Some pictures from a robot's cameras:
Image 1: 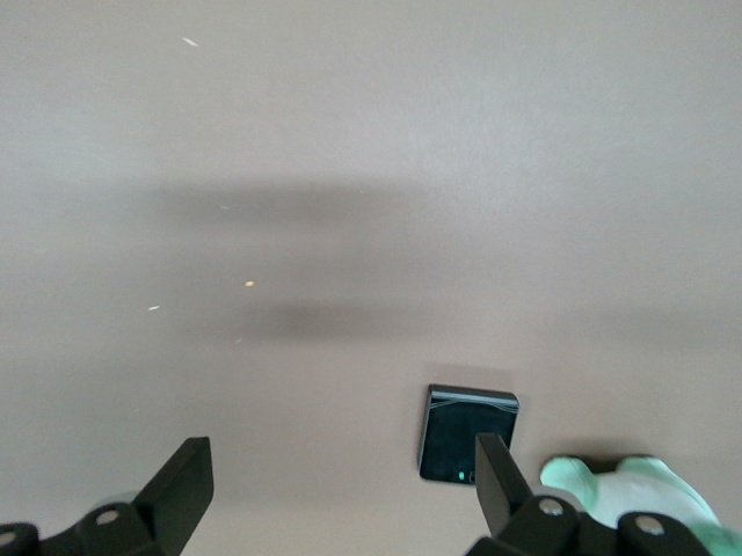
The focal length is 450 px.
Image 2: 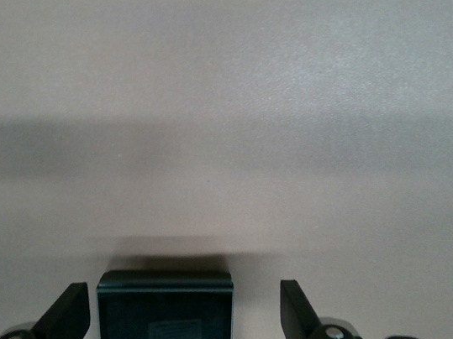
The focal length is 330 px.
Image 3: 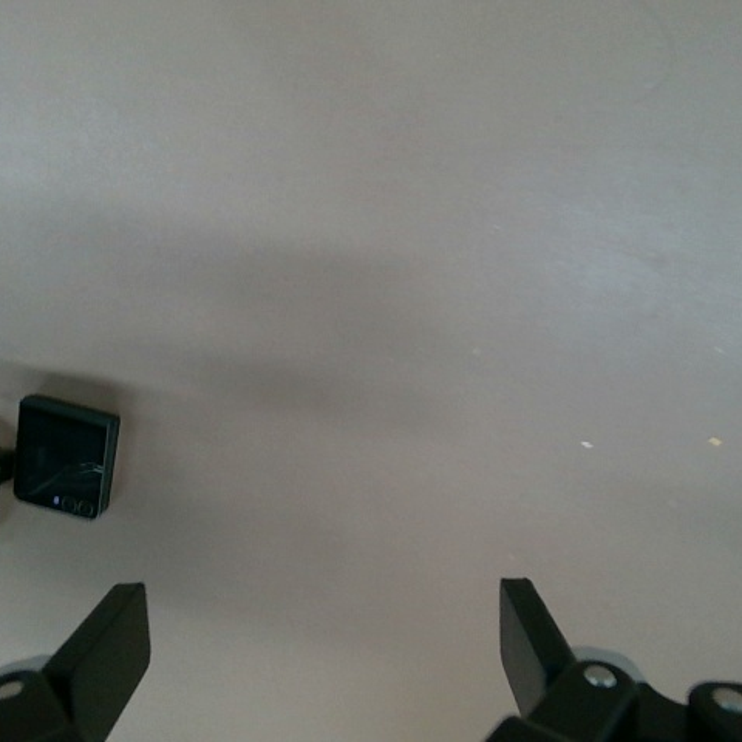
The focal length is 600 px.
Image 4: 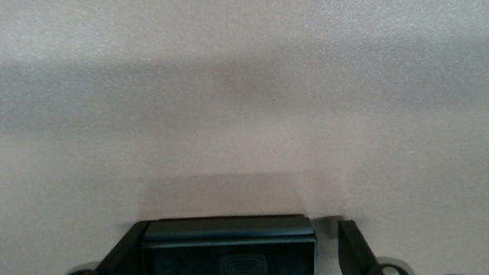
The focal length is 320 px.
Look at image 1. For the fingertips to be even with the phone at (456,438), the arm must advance 193 mm.
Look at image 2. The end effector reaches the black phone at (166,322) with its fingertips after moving 10 mm to the left, 22 mm down and 5 mm forward.
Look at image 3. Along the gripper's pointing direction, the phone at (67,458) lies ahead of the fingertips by 276 mm.
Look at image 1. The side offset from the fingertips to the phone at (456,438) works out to 80 mm to the right.
